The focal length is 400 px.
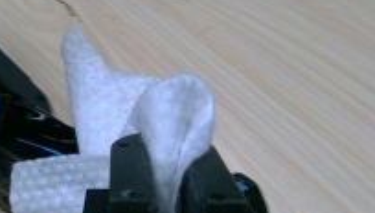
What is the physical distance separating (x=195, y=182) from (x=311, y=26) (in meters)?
0.249

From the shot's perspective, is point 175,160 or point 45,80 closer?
point 175,160

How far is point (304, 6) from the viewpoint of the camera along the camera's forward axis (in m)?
0.324

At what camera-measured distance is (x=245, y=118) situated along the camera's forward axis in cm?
23.4

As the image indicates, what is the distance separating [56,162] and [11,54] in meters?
0.178

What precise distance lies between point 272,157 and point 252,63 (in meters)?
0.076

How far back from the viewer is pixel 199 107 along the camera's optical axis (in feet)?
0.338

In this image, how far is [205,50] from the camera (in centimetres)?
27.6

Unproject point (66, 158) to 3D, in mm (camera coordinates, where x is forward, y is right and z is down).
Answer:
(107, -33, 15)

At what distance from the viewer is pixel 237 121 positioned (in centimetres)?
23.2

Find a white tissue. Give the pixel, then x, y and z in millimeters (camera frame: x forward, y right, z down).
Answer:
(171, 114), at (99, -4, 2)

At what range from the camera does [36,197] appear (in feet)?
0.341

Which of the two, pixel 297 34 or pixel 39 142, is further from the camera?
pixel 297 34

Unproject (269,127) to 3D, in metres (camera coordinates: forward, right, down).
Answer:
(0.231, 0.044, 0.012)

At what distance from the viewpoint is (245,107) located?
240 millimetres

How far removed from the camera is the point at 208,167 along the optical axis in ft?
0.288

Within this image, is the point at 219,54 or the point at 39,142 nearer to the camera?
the point at 39,142
